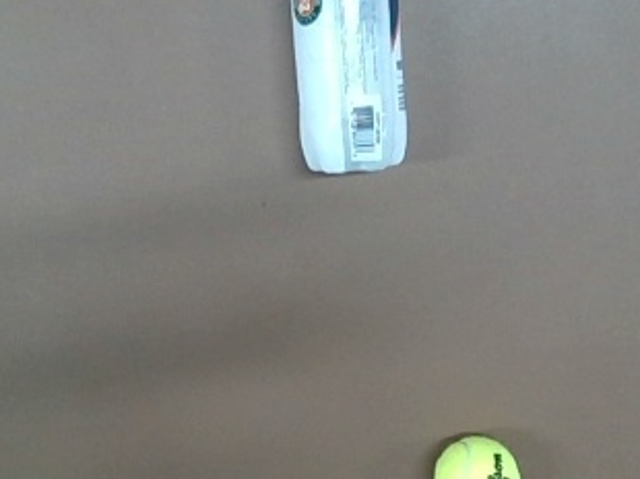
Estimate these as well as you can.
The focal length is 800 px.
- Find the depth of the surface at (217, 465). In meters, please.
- 0.674 m
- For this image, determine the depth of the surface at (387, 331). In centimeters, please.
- 63.6 cm
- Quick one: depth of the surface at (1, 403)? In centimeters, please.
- 67.5 cm
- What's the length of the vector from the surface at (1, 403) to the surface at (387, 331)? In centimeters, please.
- 32.6 cm
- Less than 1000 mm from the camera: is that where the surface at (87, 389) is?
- Yes
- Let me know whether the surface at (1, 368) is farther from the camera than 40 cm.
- Yes
